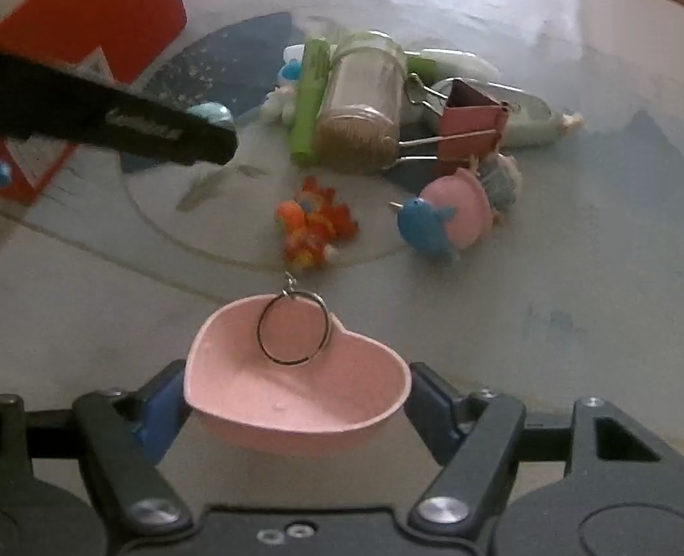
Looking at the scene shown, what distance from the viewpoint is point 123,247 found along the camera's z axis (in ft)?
0.794

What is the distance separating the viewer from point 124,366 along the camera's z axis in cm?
21.0

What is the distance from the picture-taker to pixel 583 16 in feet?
1.144

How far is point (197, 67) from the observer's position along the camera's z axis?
1.044 feet

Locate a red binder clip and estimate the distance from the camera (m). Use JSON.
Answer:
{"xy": [470, 124], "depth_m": 0.221}

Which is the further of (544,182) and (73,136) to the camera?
(544,182)

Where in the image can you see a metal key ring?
(293,329)

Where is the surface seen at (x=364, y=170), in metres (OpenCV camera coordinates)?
(0.012, -0.056, 0.251)

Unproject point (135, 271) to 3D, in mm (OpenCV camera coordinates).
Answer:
(-105, -3, 234)

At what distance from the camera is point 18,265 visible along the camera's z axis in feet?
0.784

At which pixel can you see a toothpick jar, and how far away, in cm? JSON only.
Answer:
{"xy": [365, 104], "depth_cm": 22.9}

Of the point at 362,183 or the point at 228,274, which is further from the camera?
the point at 362,183

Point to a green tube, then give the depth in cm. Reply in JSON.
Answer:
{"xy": [309, 98], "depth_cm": 25.7}

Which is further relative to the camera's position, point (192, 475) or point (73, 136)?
point (192, 475)

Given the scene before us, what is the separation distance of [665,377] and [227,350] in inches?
7.94

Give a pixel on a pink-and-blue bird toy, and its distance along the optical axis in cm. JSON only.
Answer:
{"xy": [443, 216], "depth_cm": 20.6}

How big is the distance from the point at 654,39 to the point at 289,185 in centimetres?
36.3

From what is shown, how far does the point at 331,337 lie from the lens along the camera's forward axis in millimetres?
141

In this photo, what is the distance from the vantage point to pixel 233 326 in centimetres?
13.9

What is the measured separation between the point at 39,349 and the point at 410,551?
0.228 meters

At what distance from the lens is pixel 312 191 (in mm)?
238

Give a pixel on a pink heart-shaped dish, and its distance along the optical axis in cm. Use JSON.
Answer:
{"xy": [296, 400], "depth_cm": 13.4}

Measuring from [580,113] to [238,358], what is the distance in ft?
0.896
